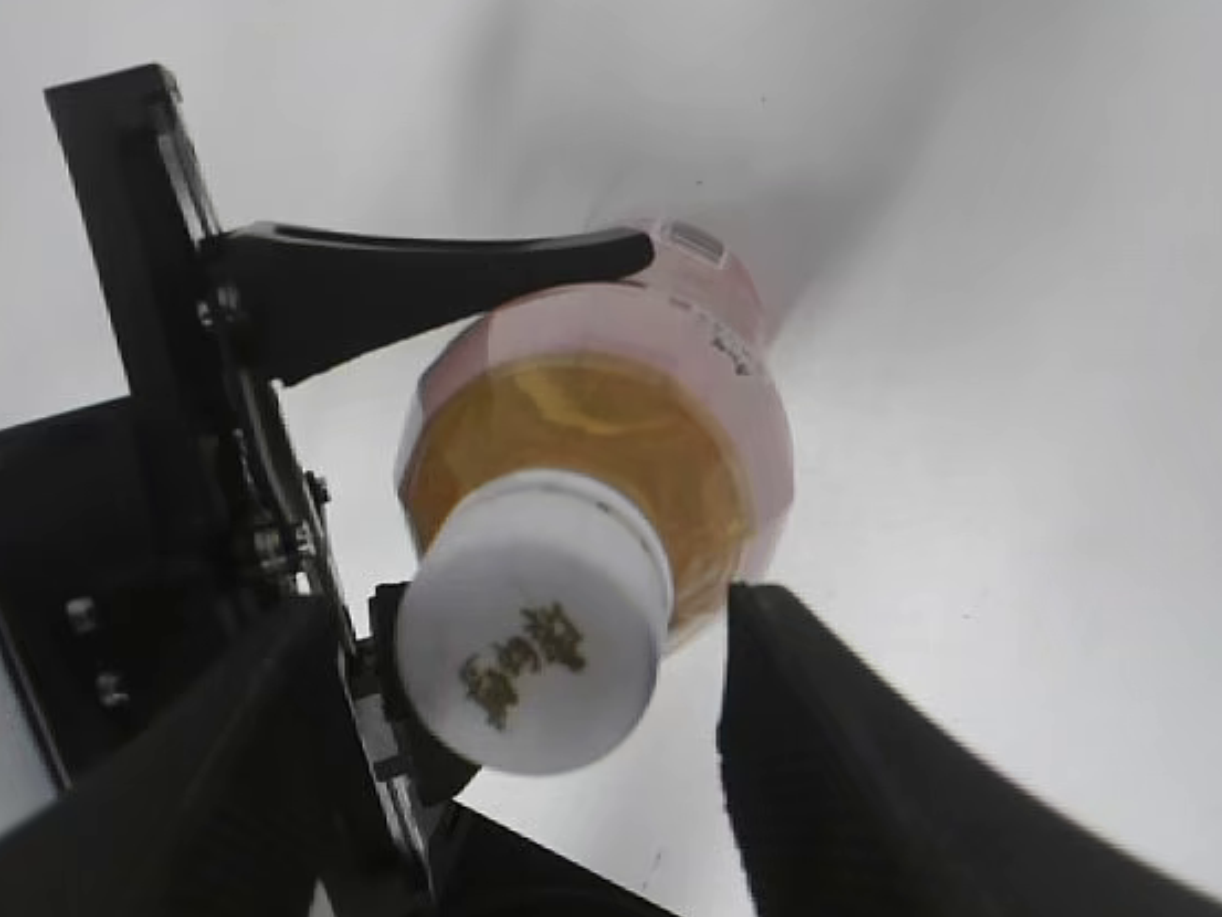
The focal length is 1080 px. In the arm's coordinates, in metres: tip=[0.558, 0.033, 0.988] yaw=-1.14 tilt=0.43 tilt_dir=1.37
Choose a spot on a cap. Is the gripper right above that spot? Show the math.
Cap: at (535, 639)
Where the gripper would land: (552, 646)
Error right in the picture: about -0.002 m
Error up in the picture: about 0.001 m
Picture right, in the arm's axes = (cos(yaw), sin(yaw)) = (cos(-1.14), sin(-1.14)) = (0.418, -0.909)
Picture up, in the arm's axes = (-sin(yaw), cos(yaw)) = (0.909, 0.418)
Move = error right * picture right + error up * picture up = -0.002 * (0.418, -0.909) + 0.001 * (0.909, 0.418) = (0.000, 0.002) m
Target = tip + move = (0.558, 0.033) + (0.000, 0.002) = (0.558, 0.035) m
Distance to move = sqrt(0.000^2 + 0.002^2) = 0.002 m
Lined up (within 0.02 m)? 0.002 < 0.02, so yes
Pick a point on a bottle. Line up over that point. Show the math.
Bottle: at (714, 394)
Where the gripper would land: (552, 646)
Error right in the picture: about 0.010 m
Error up in the picture: about 0.023 m
Picture right, in the arm's axes = (cos(yaw), sin(yaw)) = (cos(-1.14), sin(-1.14)) = (0.418, -0.909)
Picture up, in the arm's axes = (-sin(yaw), cos(yaw)) = (0.909, 0.418)
Move = error right * picture right + error up * picture up = 0.010 * (0.418, -0.909) + 0.023 * (0.909, 0.418) = (0.025, 0.001) m
Target = tip + move = (0.558, 0.033) + (0.025, 0.001) = (0.583, 0.034) m
Distance to move = sqrt(0.025^2 + 0.001^2) = 0.025 m
Lined up before the move (within 0.02 m)? 0.025 >= 0.02, so no
